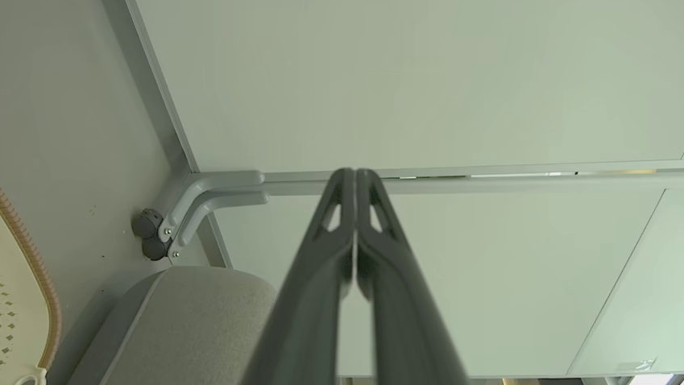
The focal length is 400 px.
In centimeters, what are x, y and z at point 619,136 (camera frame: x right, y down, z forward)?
(60.4, -12.1, 83.8)

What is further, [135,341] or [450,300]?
[450,300]

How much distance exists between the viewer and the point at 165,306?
67.8 cm

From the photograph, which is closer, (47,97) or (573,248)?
(47,97)

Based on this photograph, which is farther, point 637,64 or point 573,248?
point 573,248

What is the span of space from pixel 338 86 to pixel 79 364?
0.66 meters

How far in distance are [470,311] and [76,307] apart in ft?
3.50

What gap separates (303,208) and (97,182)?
0.47 meters

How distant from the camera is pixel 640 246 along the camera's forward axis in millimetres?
1058

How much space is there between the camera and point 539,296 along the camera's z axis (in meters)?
1.22

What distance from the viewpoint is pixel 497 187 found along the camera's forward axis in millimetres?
949

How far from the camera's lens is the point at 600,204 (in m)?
0.97

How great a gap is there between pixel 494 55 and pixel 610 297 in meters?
0.91

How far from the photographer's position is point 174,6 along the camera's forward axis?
70.6cm

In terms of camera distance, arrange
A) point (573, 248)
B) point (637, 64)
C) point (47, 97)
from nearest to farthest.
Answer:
point (47, 97) < point (637, 64) < point (573, 248)

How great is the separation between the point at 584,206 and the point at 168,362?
3.169ft

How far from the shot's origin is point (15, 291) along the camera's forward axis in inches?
17.21

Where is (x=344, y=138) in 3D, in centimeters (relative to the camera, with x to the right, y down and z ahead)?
(0.8, -12.3, 88.5)

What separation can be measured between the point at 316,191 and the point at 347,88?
298 mm

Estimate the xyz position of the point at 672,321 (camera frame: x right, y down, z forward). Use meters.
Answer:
(1.071, 0.421, 1.272)

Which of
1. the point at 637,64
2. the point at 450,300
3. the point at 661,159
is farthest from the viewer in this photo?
the point at 450,300

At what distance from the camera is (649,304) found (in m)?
1.22

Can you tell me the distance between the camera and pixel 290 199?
101.8cm
